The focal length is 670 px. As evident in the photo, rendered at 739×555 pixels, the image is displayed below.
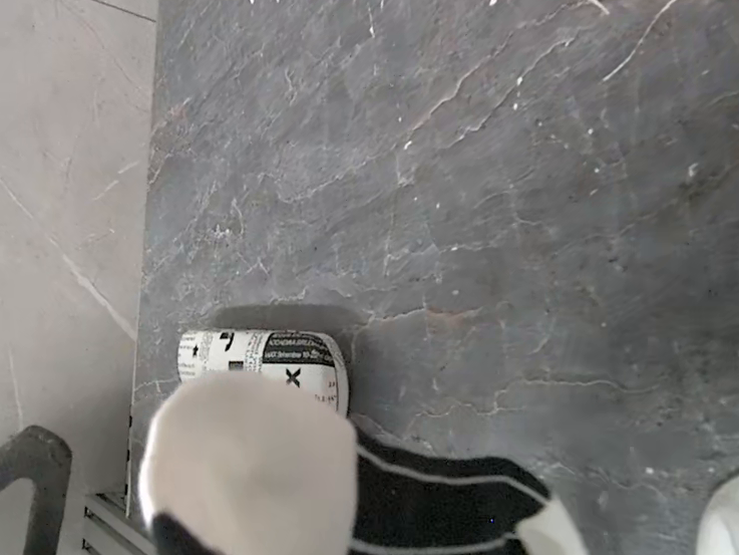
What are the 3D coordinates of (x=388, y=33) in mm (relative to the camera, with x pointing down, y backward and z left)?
(-116, -362, -6)

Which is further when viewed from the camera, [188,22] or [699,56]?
[188,22]

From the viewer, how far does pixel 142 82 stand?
0.651 metres

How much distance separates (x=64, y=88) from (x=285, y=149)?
303 millimetres

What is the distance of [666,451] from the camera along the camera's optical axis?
245mm

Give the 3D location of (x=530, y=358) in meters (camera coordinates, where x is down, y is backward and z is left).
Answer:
(0.032, -0.286, -0.063)

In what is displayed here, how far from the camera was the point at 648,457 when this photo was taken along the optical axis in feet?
0.816

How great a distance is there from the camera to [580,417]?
26.8cm

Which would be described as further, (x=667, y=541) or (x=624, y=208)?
(x=624, y=208)

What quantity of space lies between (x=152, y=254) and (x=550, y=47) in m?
0.366

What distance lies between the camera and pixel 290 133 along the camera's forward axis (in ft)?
1.375

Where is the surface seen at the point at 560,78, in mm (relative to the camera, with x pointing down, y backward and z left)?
(-72, -289, -72)

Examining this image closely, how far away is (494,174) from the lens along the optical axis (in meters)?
0.307

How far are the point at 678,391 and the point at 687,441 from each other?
1.5cm

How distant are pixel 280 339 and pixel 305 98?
0.141m

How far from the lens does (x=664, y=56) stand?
262 millimetres

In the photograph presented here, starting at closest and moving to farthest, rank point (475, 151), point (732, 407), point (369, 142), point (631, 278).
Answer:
point (732, 407) < point (631, 278) < point (475, 151) < point (369, 142)

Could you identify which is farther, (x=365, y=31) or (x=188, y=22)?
(x=188, y=22)

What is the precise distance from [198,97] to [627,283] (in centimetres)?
35.9

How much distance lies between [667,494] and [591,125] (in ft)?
0.421

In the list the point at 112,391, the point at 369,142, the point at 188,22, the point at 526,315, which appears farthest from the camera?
the point at 112,391

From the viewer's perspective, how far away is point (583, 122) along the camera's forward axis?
280 millimetres

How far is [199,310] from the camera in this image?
0.481 m
